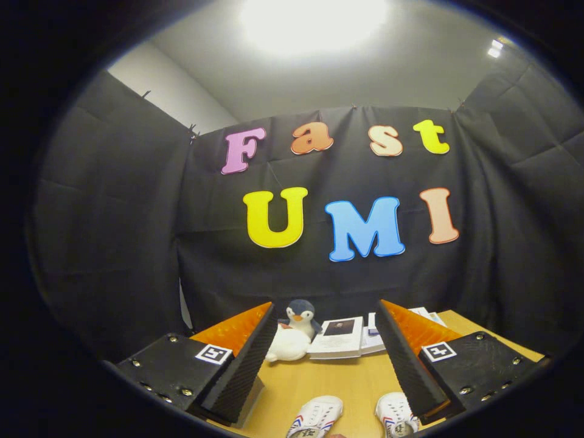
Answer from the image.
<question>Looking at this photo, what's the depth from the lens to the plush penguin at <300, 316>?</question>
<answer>609 millimeters</answer>
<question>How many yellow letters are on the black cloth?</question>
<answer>Two</answer>
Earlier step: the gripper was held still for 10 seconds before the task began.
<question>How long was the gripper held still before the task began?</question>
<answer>10 seconds</answer>
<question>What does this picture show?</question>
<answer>A fisheye view from a gripper shows its two jaws over a wooden table with a pair of white shoes, plush toys and booklets, in front of black cloth with colourful letters on it.</answer>
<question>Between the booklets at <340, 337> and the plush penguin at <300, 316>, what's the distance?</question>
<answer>162 millimeters</answer>
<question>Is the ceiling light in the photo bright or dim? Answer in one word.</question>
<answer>Bright</answer>
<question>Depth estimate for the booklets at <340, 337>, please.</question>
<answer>511 millimeters</answer>
